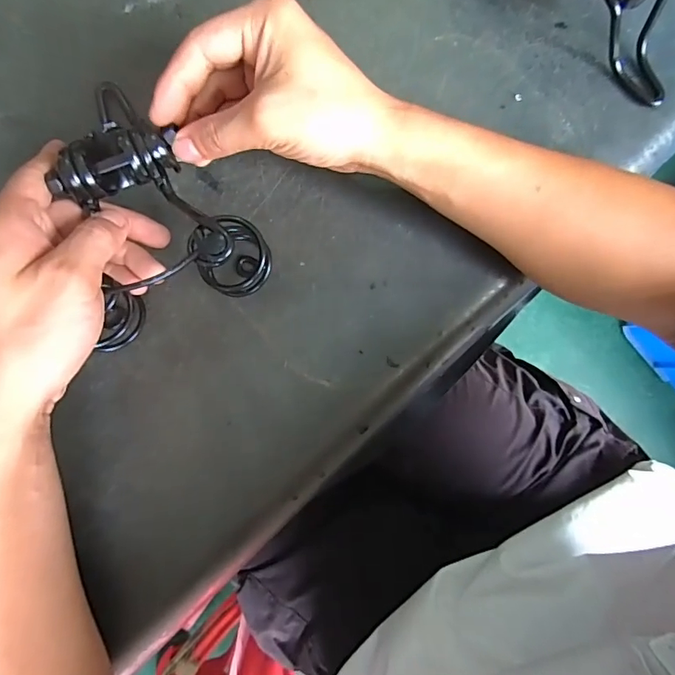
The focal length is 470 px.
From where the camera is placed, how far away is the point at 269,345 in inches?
12.68

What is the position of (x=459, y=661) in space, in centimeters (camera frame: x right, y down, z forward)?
(9.5, 24.7, 39.0)

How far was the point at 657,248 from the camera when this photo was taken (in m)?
0.270

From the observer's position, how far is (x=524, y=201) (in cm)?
26.7

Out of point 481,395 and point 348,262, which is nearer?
point 348,262

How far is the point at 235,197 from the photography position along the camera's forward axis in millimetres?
326

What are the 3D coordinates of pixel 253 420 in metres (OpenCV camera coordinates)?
(-0.055, 0.053, 0.318)

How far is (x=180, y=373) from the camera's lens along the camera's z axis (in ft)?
1.048

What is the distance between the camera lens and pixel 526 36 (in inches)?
13.13

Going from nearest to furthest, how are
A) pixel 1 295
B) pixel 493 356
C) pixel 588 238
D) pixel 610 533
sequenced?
pixel 1 295, pixel 588 238, pixel 610 533, pixel 493 356

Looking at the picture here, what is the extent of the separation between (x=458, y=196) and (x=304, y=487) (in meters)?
0.212

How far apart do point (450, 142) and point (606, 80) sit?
179mm

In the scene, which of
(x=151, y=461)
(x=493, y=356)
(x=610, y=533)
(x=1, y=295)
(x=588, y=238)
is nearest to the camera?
(x=1, y=295)

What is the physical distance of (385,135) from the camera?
24.7 centimetres

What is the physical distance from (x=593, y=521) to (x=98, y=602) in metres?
0.376

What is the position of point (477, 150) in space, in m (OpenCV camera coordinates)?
(0.078, -0.105, 0.255)

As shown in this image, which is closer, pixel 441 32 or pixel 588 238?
pixel 588 238

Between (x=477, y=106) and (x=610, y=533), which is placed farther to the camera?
(x=610, y=533)

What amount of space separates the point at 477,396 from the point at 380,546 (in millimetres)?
168

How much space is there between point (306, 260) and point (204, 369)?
0.330 feet

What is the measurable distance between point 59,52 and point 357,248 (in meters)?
0.257

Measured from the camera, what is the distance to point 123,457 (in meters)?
0.314

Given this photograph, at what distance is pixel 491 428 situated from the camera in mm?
432
